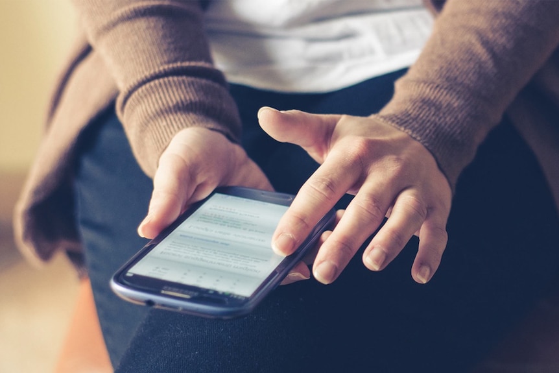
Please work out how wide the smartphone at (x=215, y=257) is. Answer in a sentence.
My estimate is 6.5 cm.

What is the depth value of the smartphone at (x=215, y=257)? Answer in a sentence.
The camera is 43.3 cm from the smartphone at (x=215, y=257).

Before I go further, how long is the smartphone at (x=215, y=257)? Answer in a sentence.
It comes to about 12.4 cm.

